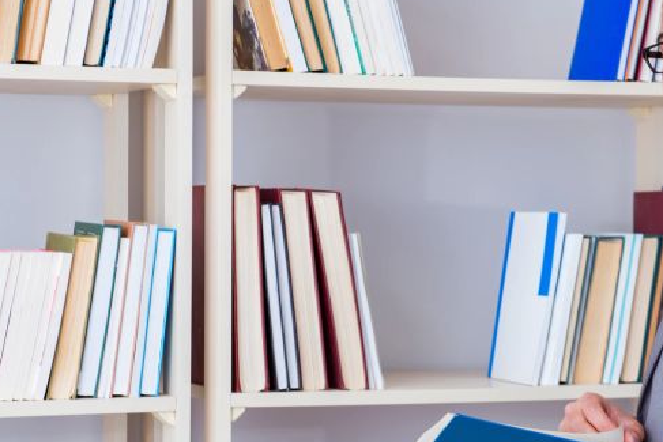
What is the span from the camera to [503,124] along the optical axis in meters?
2.59

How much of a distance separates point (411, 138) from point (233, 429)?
64cm

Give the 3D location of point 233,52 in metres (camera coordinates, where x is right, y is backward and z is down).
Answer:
(-0.15, -2.15, -0.27)

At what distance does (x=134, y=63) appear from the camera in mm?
2031

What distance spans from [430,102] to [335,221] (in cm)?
41

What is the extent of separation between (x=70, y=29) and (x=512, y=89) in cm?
69

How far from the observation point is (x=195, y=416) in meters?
2.43

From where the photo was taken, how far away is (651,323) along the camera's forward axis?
2.22m

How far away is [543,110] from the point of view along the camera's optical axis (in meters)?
2.60

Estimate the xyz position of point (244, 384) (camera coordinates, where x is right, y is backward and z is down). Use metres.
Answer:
(-0.13, -2.05, 0.25)

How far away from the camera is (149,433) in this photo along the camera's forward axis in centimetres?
235

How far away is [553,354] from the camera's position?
217 cm

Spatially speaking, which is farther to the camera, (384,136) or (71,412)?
(384,136)

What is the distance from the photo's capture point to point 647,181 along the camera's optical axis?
2.53 meters

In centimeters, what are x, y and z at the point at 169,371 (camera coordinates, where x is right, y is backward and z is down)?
(-25, -206, 23)

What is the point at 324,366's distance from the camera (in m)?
2.09

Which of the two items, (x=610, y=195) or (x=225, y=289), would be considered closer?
(x=225, y=289)

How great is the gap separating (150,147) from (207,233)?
0.30 metres

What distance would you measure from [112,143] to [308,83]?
459mm

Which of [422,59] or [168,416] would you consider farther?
[422,59]

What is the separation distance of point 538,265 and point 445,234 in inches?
15.5
